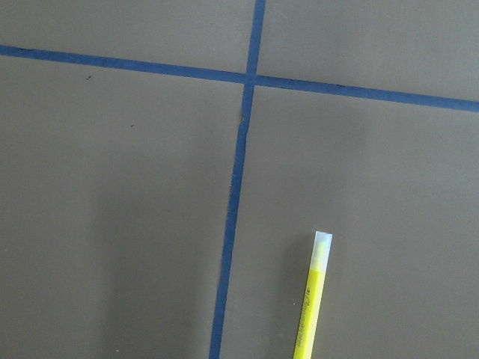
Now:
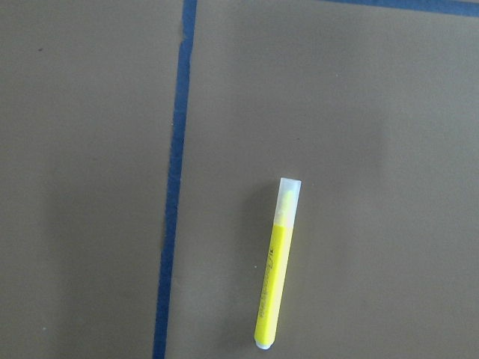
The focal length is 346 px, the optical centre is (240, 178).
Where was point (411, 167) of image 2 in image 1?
[420, 225]
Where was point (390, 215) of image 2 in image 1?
[404, 264]
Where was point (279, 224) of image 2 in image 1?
[315, 269]
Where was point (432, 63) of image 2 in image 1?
[434, 145]
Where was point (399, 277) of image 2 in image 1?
[412, 316]
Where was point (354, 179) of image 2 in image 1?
[374, 234]
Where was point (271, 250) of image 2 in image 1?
[308, 290]
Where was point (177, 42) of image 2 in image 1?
[237, 123]
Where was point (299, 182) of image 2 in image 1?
[330, 235]
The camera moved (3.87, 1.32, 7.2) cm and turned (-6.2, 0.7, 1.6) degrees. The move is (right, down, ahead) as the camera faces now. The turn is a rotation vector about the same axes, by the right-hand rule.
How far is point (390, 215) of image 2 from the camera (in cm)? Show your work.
In image 1: (404, 264)
Lens distortion: small
Corrected for the turn = (404, 264) rotated by (6.2, -0.7, -1.6) degrees = (397, 220)
Shift in x = 397 - 390 = 7 px, too small to triangulate
Estimated depth ≈ 27.3 cm
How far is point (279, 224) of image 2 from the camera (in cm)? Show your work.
In image 1: (315, 269)
Lens distortion: small
Corrected for the turn = (315, 269) rotated by (6.2, -0.7, -1.6) degrees = (311, 228)
Shift in x = 311 - 279 = 32 px
Pixels from centre = 311 - 240 = 71 px
Depth = (focal length · move right - pixels from centre · move ahead) / shift = (346 · 3.87 - 71 · 7.2) / 32 = (1339.02 - 511.2) / 32 = 827.82 / 32 = 25.9 cm
